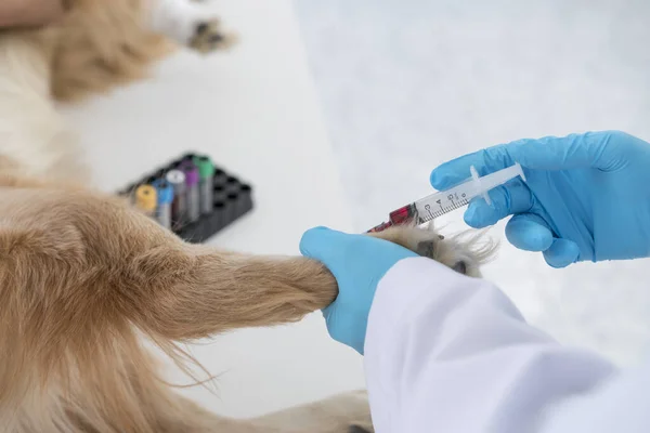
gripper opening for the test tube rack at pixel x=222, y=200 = 0.076 m
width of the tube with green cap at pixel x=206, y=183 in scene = 0.012 m
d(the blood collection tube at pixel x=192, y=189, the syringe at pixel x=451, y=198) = 0.284 m
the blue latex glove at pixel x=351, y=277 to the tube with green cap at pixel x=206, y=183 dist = 0.307 m
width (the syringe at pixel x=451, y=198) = 0.015 m
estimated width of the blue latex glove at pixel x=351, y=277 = 0.079 m
